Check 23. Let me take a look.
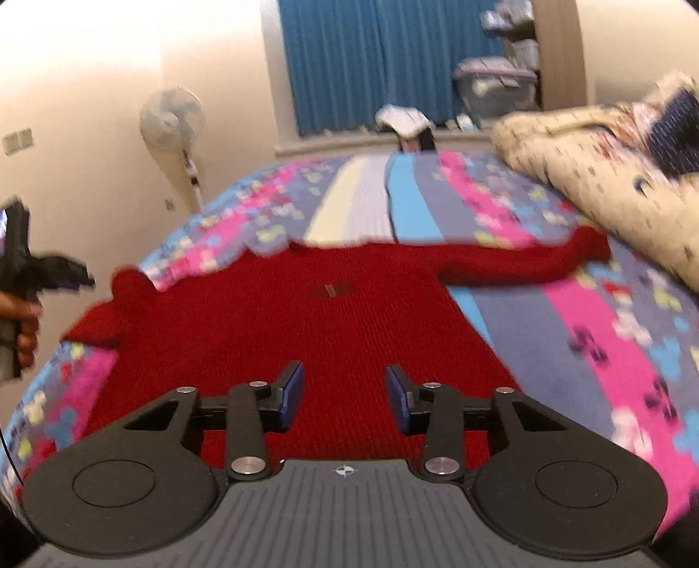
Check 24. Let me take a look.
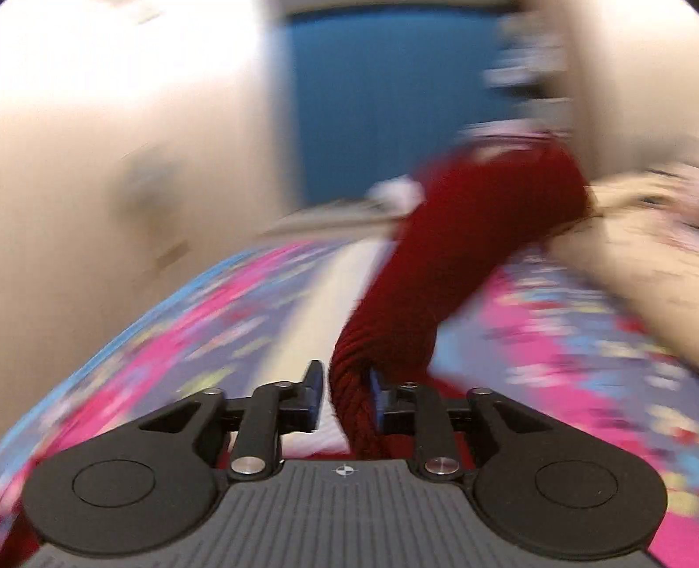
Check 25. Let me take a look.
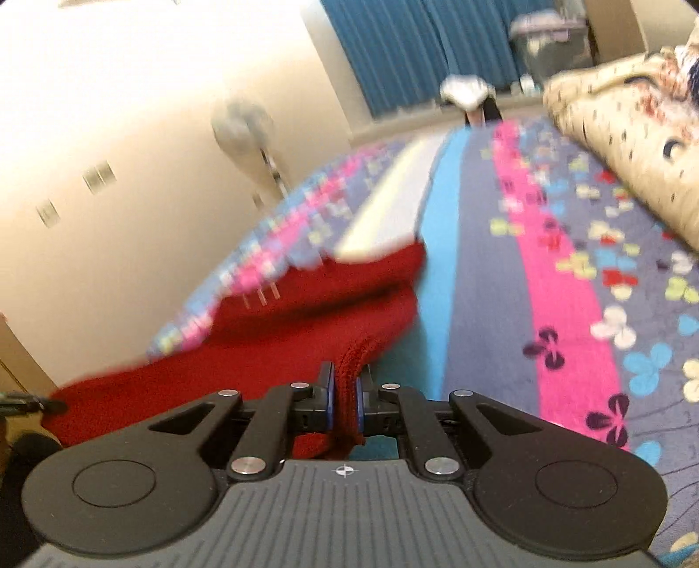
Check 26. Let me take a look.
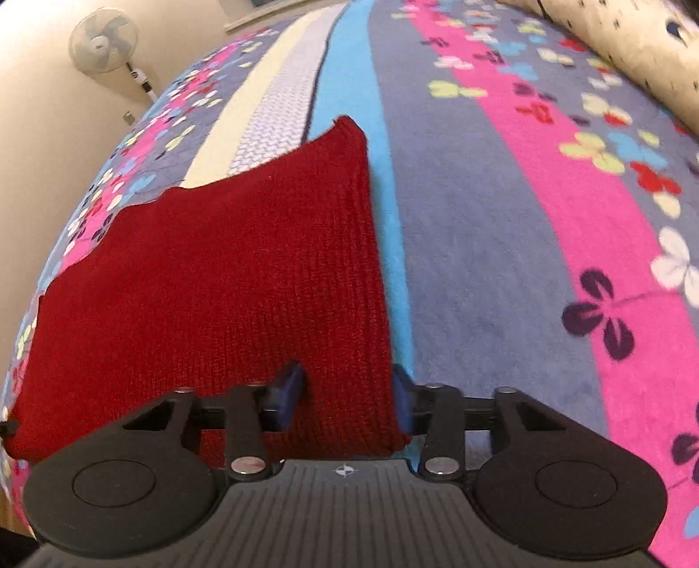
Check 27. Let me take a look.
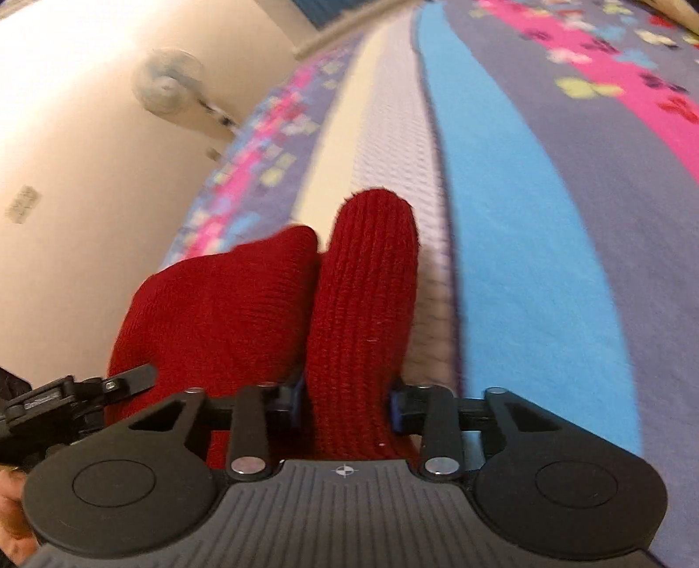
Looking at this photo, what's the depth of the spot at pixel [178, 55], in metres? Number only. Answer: 1.28
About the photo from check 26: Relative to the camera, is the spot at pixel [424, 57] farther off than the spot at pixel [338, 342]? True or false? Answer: true
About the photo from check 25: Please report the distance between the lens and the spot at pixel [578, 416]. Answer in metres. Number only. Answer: 0.27
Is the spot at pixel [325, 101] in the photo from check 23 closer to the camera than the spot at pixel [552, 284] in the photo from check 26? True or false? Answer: false
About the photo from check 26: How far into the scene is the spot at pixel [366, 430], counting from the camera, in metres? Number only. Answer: 0.13
